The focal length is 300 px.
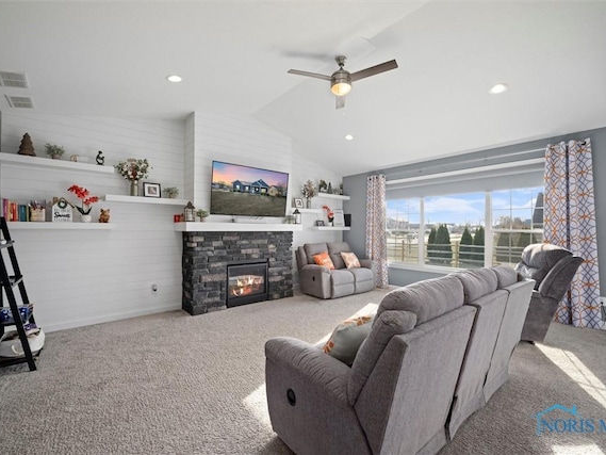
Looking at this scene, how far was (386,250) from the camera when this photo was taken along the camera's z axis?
621 centimetres

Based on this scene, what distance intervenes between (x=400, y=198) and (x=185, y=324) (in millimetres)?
4651

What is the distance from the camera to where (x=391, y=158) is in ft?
18.5

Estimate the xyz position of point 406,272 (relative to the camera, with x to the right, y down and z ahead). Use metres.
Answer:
(2.08, 0.90, 6.07)

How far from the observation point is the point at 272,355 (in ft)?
5.77

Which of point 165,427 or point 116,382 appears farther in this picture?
point 116,382

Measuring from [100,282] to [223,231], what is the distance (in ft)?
5.58

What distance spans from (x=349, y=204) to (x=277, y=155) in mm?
2338

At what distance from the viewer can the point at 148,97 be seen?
3.65m

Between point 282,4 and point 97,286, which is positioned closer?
point 282,4

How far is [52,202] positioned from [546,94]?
18.8ft

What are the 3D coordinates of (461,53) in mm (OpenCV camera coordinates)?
(1553, -1695, 2948)

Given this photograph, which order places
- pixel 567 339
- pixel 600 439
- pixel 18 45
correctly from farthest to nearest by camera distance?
pixel 567 339 > pixel 18 45 > pixel 600 439

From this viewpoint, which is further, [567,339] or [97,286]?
[97,286]

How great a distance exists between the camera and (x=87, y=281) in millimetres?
3949

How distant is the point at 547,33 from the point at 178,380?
14.1 feet

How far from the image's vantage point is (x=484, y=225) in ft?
17.0

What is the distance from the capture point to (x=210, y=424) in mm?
2011

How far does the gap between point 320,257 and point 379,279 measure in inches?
54.7

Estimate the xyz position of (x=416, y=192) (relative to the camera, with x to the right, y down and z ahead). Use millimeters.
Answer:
(2262, -694, 5990)

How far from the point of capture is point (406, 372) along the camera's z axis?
119 cm

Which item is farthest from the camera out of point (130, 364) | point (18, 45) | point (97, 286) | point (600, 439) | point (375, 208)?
point (375, 208)

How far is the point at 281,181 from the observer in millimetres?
5274
